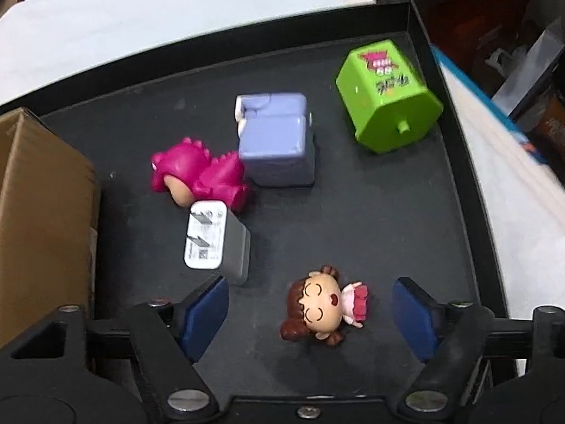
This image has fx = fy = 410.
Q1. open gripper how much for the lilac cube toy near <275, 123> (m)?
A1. About 0.043 m

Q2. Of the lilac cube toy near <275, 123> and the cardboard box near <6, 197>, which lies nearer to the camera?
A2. The cardboard box

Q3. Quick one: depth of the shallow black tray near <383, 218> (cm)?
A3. About 24.9 cm

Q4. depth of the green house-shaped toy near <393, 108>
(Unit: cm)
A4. About 22.8 cm

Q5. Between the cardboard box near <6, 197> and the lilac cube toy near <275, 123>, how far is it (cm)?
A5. About 16.2 cm

